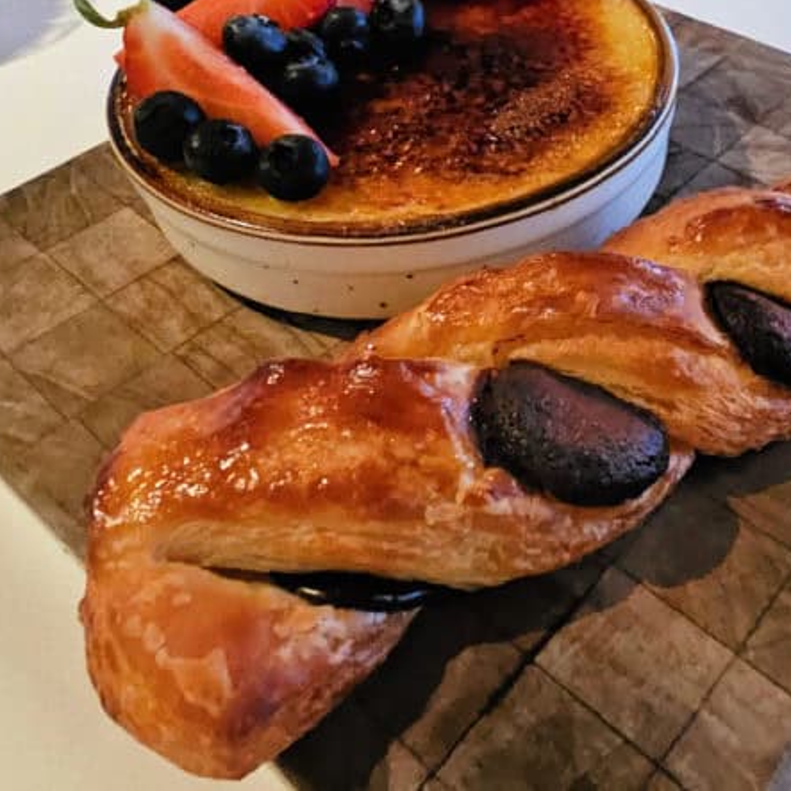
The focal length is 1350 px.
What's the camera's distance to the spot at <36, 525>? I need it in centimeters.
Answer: 26.4 cm
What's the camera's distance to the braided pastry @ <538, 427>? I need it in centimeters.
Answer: 22.9 cm
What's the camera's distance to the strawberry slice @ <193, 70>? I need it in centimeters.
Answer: 28.0 cm
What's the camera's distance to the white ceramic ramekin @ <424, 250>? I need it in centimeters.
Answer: 27.4 cm
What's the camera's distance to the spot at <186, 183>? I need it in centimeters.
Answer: 28.1 cm
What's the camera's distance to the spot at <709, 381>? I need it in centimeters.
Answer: 24.2 cm
